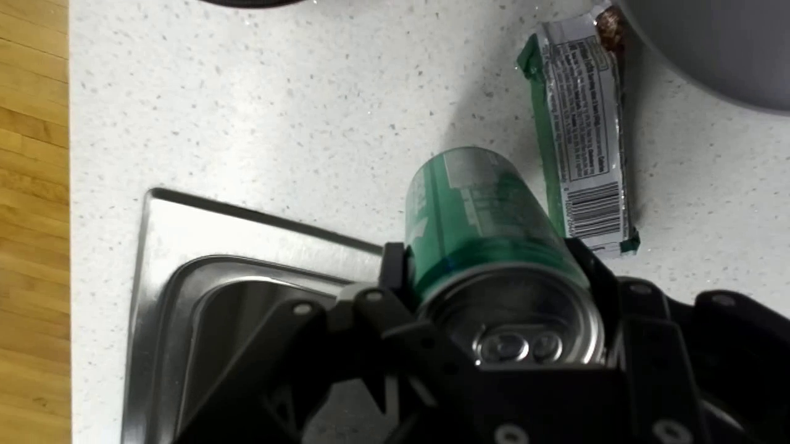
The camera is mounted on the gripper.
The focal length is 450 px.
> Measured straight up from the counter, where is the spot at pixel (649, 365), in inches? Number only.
6.9
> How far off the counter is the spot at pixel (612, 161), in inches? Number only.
1.0
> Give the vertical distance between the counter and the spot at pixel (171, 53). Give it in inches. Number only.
0.0
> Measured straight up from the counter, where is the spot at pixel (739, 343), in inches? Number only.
6.0
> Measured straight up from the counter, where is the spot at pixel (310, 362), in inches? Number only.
6.1
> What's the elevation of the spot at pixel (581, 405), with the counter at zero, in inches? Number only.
7.0
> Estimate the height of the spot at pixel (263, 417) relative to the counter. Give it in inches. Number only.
7.1
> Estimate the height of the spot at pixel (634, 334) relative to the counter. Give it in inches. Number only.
6.5
